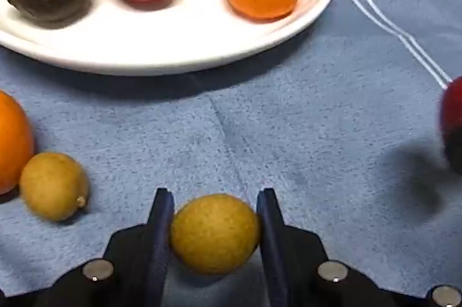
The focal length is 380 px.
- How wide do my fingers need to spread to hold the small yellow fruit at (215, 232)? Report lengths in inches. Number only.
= 1
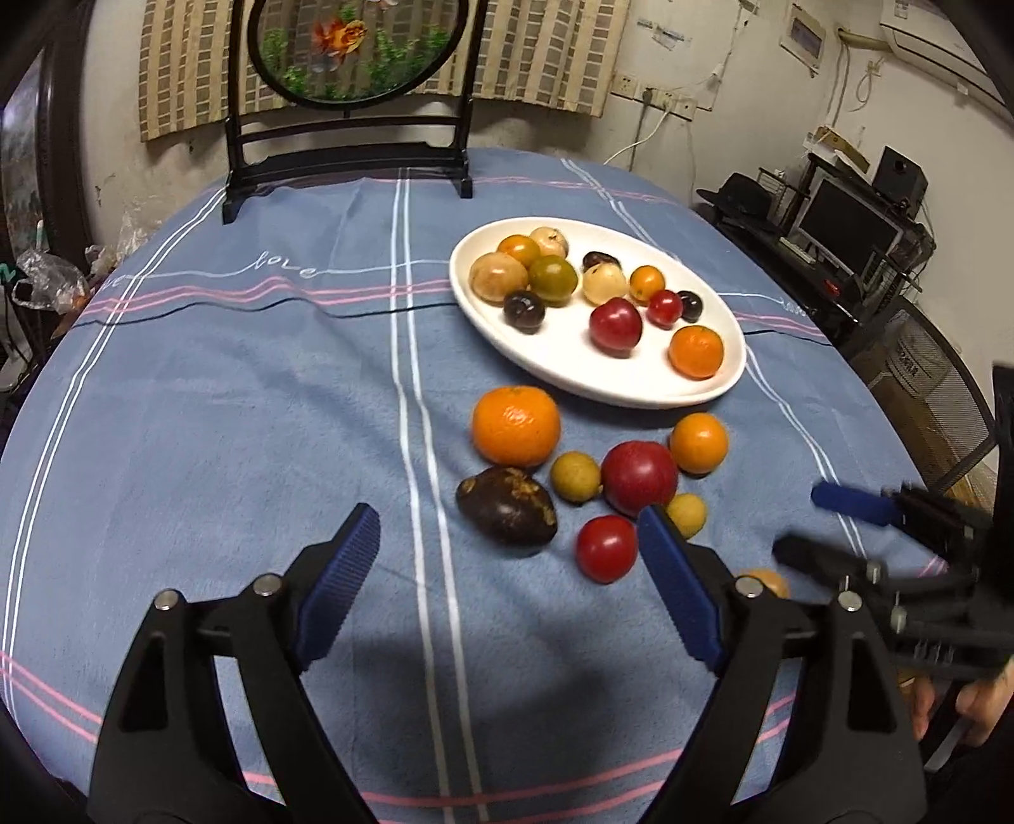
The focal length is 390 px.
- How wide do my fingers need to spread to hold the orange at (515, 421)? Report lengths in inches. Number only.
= 2
